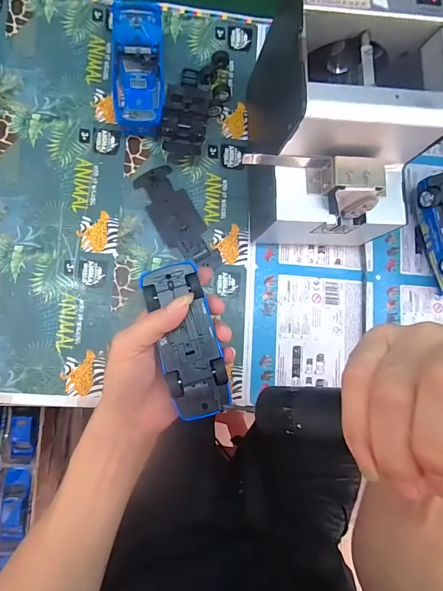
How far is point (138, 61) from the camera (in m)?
0.356
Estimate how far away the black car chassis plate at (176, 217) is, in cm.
37.4
